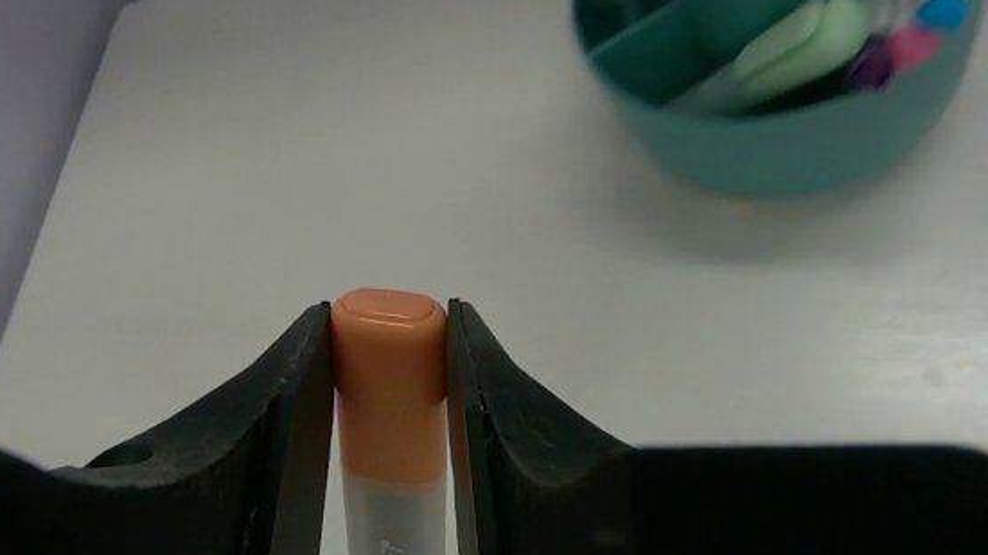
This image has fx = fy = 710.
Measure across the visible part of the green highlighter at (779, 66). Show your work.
Actual size ≈ 2.3 cm
Edges: (758, 36), (795, 89)
Size in the image = √((795 - 758)² + (89 - 36)²) = 65 px
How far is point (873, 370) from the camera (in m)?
0.280
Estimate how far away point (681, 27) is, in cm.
28.6
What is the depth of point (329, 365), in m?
0.131
